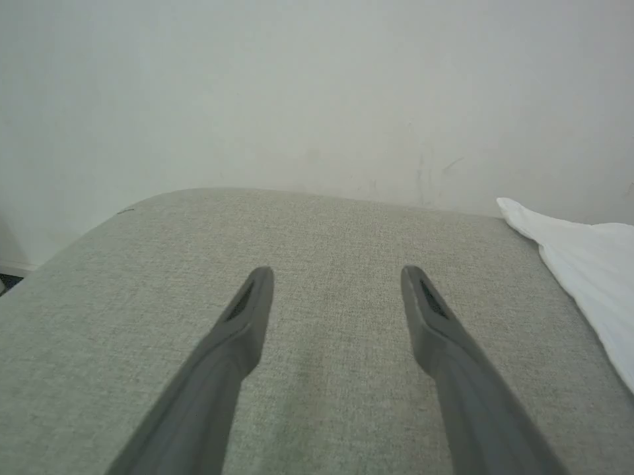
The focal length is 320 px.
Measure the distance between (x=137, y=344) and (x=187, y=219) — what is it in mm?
142

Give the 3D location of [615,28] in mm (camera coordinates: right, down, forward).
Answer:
(312, -221, 304)

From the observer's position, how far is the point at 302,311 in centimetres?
17.9

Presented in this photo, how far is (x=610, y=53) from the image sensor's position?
316 mm

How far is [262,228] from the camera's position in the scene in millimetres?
267

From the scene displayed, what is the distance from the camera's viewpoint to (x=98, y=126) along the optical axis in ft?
1.69

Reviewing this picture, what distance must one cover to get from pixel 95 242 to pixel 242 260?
0.13 metres

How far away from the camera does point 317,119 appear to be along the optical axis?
437 millimetres

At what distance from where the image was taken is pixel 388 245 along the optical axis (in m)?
0.23

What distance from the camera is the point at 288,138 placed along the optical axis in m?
0.46

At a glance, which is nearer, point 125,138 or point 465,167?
point 465,167

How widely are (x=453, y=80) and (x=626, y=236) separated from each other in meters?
0.25

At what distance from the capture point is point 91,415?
0.450 feet

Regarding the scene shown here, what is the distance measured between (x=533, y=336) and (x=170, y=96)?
50.2 cm

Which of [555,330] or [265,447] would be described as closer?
[265,447]

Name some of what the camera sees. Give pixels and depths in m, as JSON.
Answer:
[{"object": "pale wall", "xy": [351, 93], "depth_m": 0.409}]

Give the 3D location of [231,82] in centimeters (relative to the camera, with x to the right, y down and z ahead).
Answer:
(-10.9, -19.9, 43.6)

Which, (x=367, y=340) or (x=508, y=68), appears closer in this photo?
(x=367, y=340)
